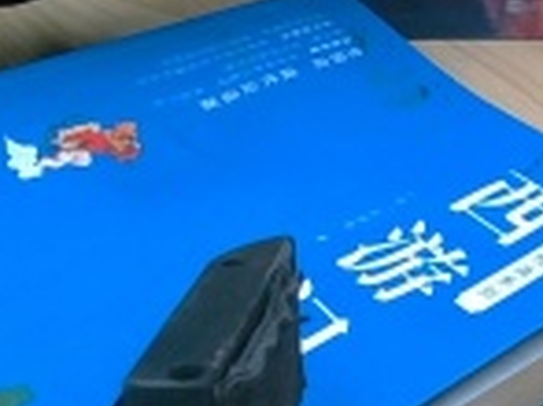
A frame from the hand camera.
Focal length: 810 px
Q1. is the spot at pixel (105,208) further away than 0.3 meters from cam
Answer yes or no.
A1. No

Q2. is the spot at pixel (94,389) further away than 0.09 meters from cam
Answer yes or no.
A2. Yes

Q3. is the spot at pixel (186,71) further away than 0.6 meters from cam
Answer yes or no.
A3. No

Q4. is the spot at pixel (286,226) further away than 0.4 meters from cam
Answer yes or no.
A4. No

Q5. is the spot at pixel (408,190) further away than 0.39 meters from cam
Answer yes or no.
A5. No

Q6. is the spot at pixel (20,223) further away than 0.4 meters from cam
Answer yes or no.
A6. No

